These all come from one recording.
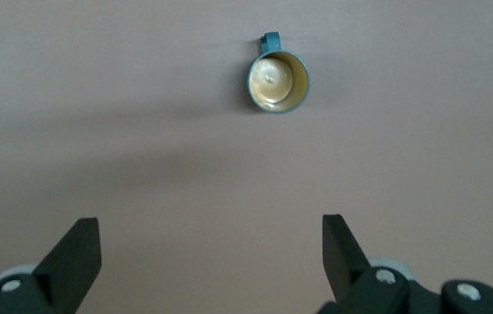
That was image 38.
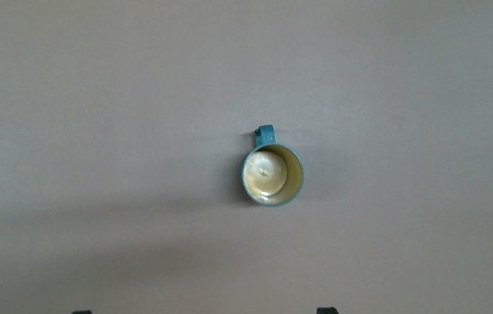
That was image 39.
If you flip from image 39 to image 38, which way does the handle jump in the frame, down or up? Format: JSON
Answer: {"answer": "up"}
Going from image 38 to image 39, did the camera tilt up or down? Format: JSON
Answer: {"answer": "up"}
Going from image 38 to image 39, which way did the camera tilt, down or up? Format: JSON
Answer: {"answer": "up"}
